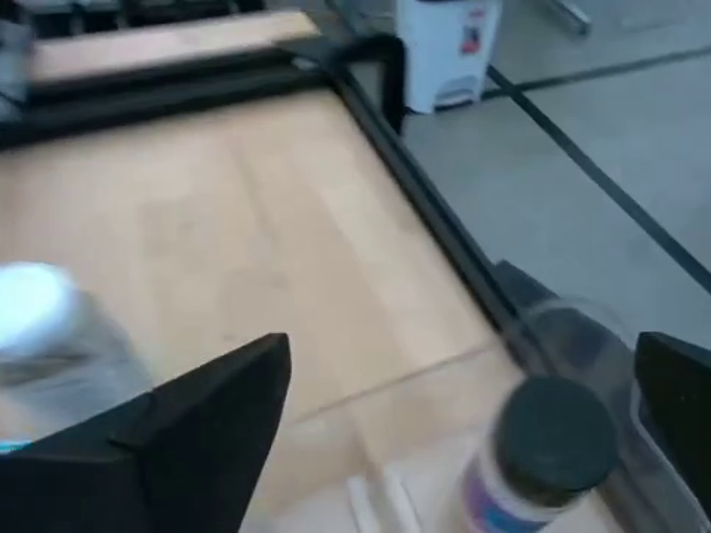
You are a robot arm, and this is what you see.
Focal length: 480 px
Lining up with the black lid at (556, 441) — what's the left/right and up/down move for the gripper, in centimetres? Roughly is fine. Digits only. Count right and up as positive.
[4, -7]

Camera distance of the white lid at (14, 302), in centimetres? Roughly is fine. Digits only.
20

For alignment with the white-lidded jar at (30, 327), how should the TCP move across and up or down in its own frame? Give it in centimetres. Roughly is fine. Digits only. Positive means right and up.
[-17, -4]

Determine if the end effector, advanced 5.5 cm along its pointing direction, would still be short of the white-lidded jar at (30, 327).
Yes

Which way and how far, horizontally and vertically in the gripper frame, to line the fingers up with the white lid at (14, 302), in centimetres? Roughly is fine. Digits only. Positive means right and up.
[-18, -3]

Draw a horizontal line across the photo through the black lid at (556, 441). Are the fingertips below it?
No

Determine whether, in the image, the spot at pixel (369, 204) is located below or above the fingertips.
Above

